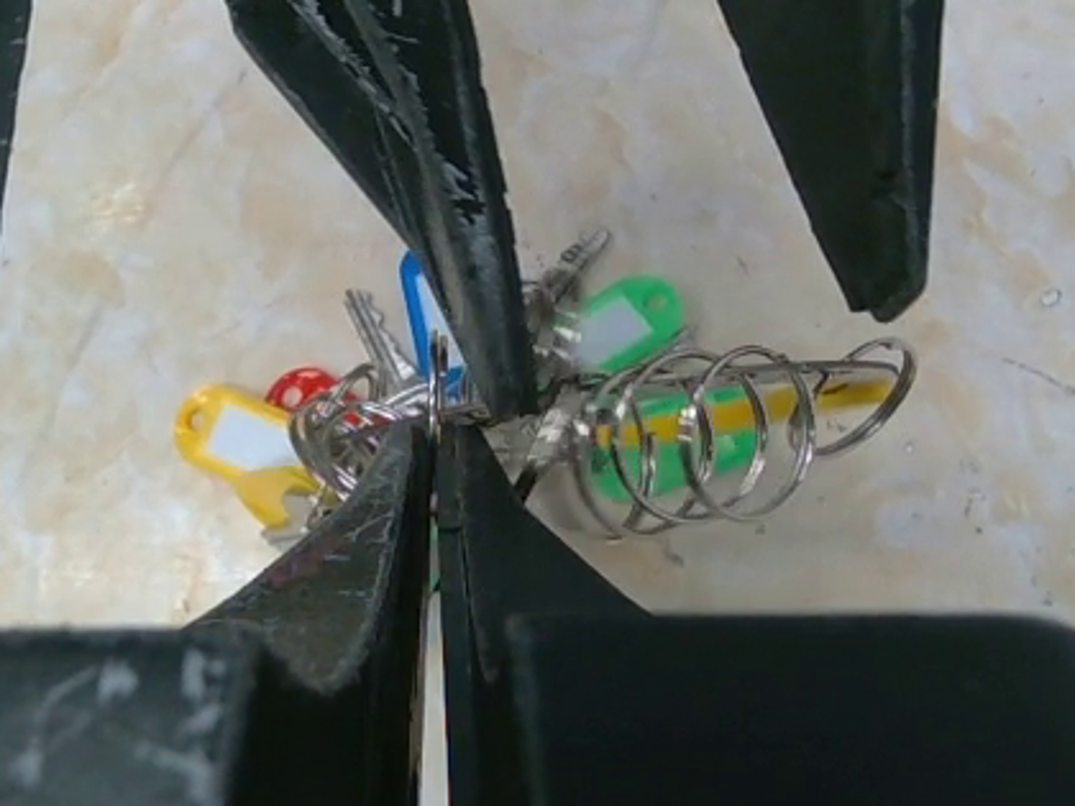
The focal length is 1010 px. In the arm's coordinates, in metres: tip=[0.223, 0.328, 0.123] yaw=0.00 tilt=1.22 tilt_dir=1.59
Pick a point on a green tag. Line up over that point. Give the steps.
Green tag: at (630, 321)
Where the gripper would land: (468, 538)
Error right in the picture ~ 0.042 m
Error up in the picture ~ 0.055 m
Picture right, in the arm's axes = (cos(yaw), sin(yaw)) = (cos(0.00), sin(0.00)) = (1.000, 0.000)
Picture up, in the arm's axes = (-sin(yaw), cos(yaw)) = (0.000, 1.000)
Move = error right * picture right + error up * picture up = 0.042 * (1.000, 0.000) + 0.055 * (0.000, 1.000) = (0.042, 0.055) m
Goal = tip + move = (0.223, 0.328) + (0.042, 0.055) = (0.265, 0.383) m
Distance to move = sqrt(0.042**2 + 0.055**2) = 0.069 m
Lined up before the move (within 0.02 m)? 0.069 >= 0.02, so no
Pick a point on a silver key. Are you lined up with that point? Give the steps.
Silver key: at (392, 364)
Where the gripper would land: (468, 538)
Error right in the picture ~ -0.020 m
Error up in the picture ~ 0.045 m
Picture right, in the arm's axes = (cos(yaw), sin(yaw)) = (cos(0.00), sin(0.00)) = (1.000, 0.000)
Picture up, in the arm's axes = (-sin(yaw), cos(yaw)) = (0.000, 1.000)
Move = error right * picture right + error up * picture up = -0.020 * (1.000, 0.000) + 0.045 * (0.000, 1.000) = (-0.020, 0.045) m
Goal = tip + move = (0.223, 0.328) + (-0.020, 0.045) = (0.203, 0.373) m
Distance to move = sqrt((-0.020)**2 + 0.045**2) = 0.049 m
Lined up (within 0.02 m)? 0.049 >= 0.02, so no
